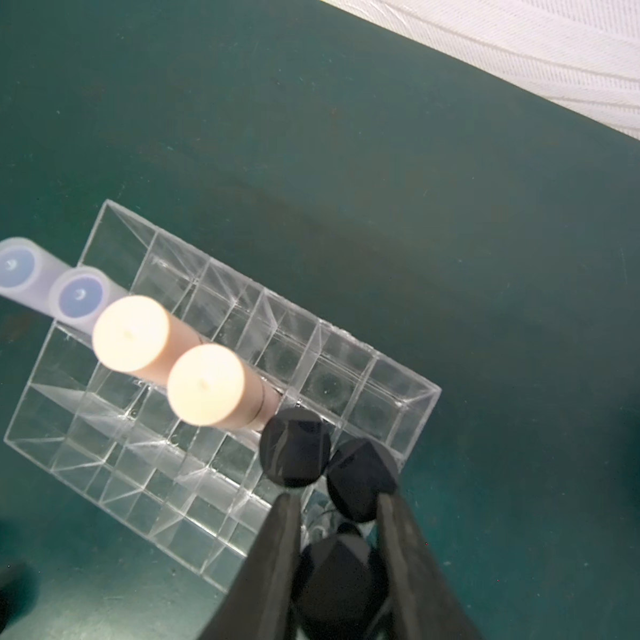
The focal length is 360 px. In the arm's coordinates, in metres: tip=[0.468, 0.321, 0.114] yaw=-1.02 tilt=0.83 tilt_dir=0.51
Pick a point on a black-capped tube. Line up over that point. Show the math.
Black-capped tube: at (338, 582)
Going straight down, the gripper lands at: (324, 488)
Error right in the picture ~ 0.000 m
Error up in the picture ~ -0.007 m
Picture right, in the arm's axes = (cos(yaw), sin(yaw)) = (cos(-1.02), sin(-1.02)) = (0.523, -0.852)
Picture up, in the arm's axes = (-sin(yaw), cos(yaw)) = (0.852, 0.523)
Move = error right * picture right + error up * picture up = 0.000 * (0.523, -0.852) + (-0.007) * (0.852, 0.523) = (-0.006, -0.004) m
Target = tip + move = (0.468, 0.321) + (-0.006, -0.004) = (0.462, 0.317) m
Distance to move = sqrt((-0.006)**2 + (-0.004)**2) = 0.007 m
Lined up before the move (within 0.02 m)? 0.007 < 0.02, so yes
